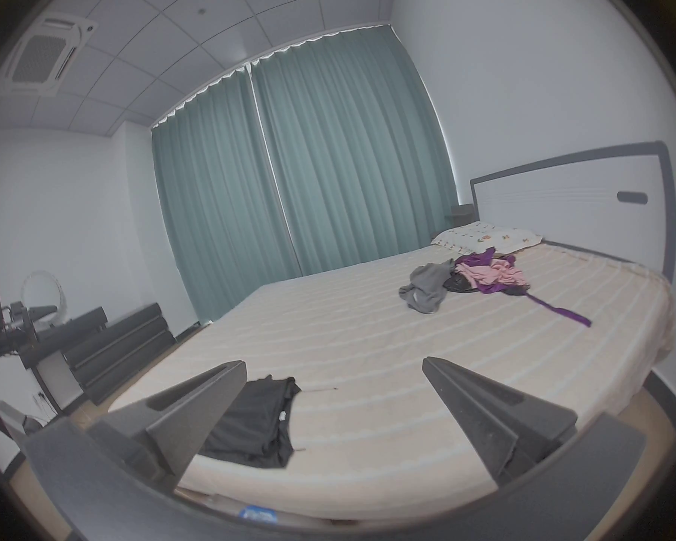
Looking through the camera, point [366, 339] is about 0.565 m away.
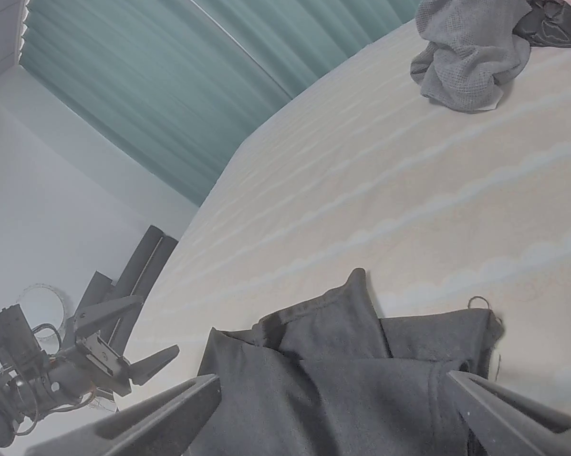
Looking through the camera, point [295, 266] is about 0.286 m away.
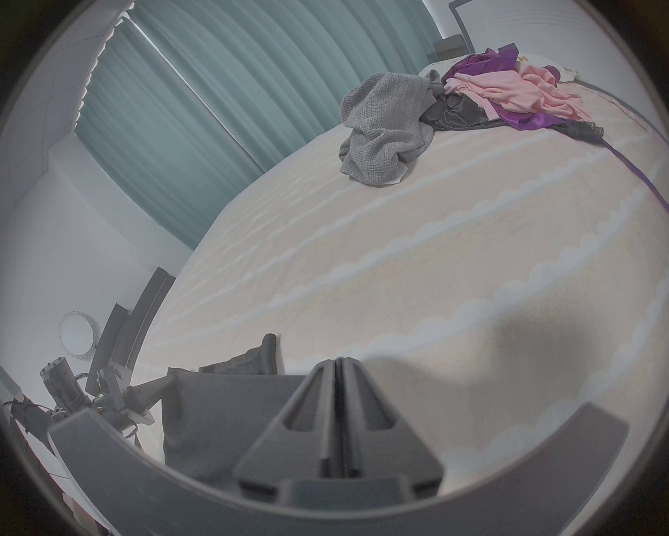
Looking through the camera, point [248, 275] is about 0.273 m away.
